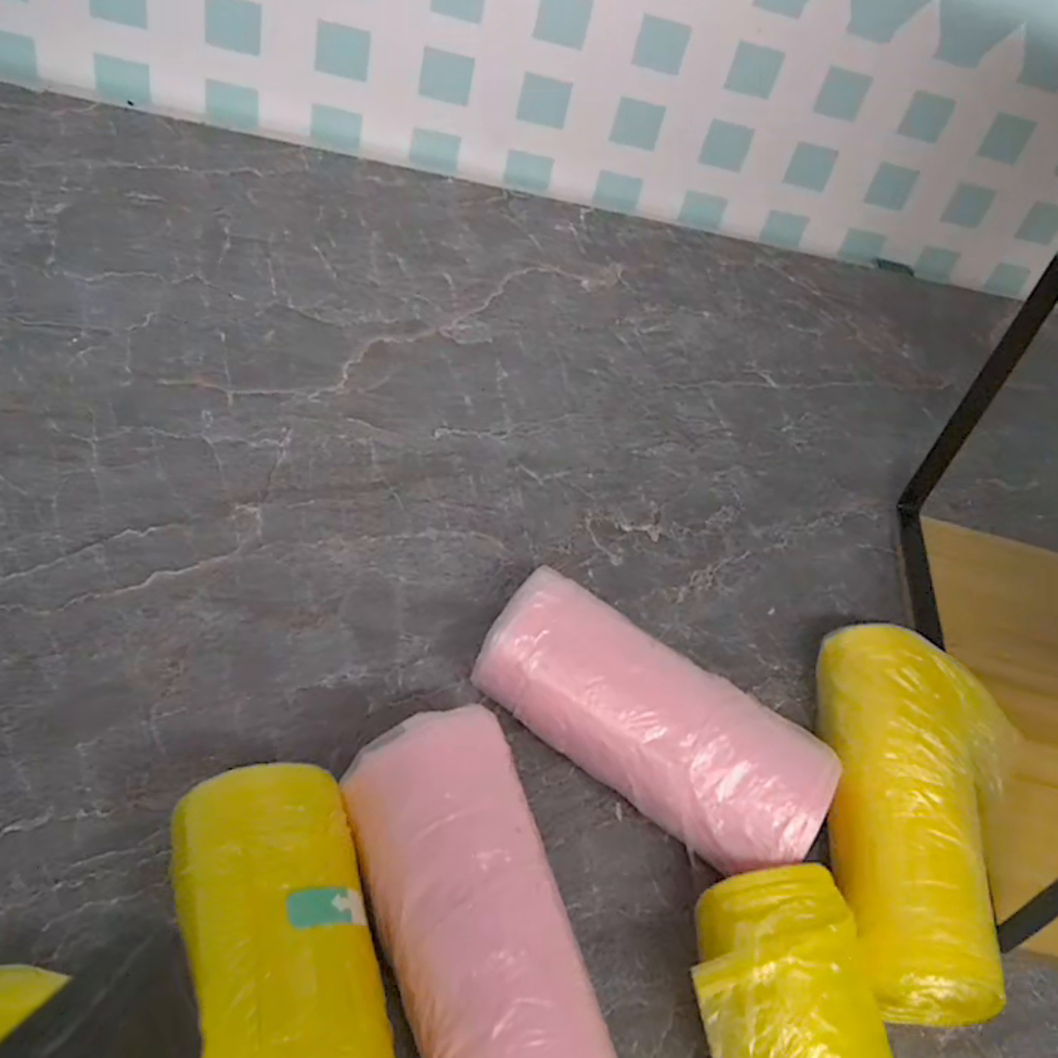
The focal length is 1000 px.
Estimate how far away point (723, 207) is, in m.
0.68
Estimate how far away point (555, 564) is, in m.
0.44
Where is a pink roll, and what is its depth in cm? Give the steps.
Location: (679, 743)
Endpoints: (491, 628), (816, 833)
Size in pixels = sqrt((816 - 491)^2 + (833 - 628)^2) = 384 px
True size ≈ 13.2 cm
Distance from the camera = focal length * true size / size in pixels = 1000 * 13.2 / 384 = 34.4 cm
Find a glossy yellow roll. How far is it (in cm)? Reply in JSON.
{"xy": [917, 731], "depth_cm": 37.1}
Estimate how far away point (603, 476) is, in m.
0.48
